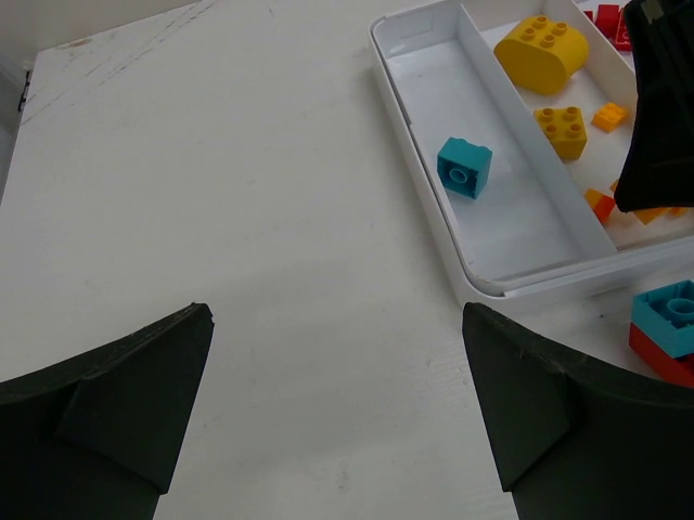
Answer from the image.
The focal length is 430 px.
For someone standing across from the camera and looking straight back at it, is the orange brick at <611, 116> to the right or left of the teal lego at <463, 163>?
Left.
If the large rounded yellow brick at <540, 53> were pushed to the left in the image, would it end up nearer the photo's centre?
Yes.
